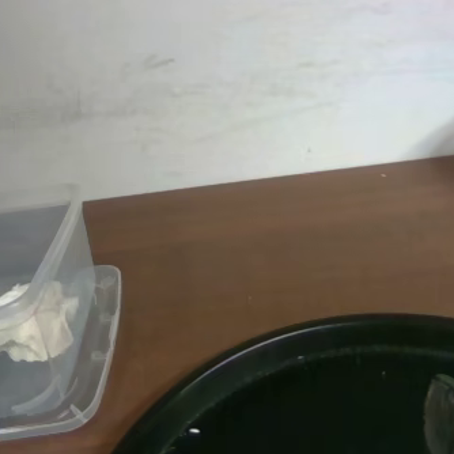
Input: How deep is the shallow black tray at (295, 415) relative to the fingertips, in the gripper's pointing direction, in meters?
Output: 0.14 meters.
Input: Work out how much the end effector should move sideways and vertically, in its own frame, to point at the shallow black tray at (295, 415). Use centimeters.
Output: 5 centimeters right / 15 centimeters down.
